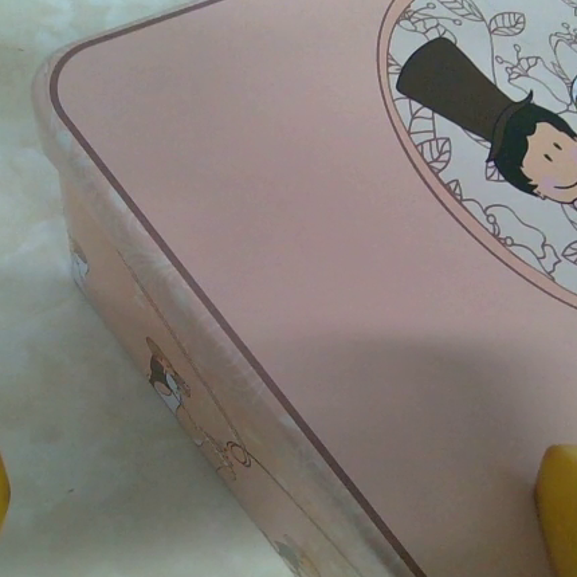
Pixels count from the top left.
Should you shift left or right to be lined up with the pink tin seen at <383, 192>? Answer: Looks like right.
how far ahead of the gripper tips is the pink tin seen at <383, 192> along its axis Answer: The pink tin seen at <383, 192> is 4.1 cm ahead.
